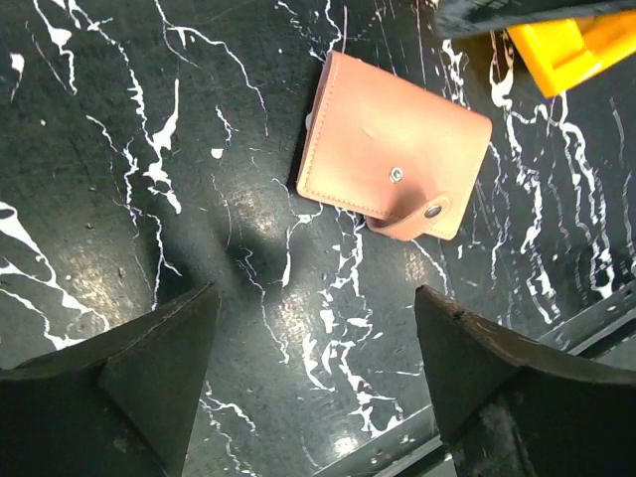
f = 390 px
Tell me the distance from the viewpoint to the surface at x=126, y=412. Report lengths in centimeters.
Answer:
The depth of the surface at x=126, y=412 is 7.9cm.
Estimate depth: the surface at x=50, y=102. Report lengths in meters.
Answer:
The depth of the surface at x=50, y=102 is 0.171m.
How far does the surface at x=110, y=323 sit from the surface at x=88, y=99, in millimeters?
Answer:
The surface at x=88, y=99 and the surface at x=110, y=323 are 106mm apart.
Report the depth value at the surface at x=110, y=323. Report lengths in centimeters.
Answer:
Along the camera's viewing axis, the surface at x=110, y=323 is 18.8cm out.
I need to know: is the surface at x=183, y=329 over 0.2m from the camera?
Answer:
no
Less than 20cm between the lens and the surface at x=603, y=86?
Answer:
no
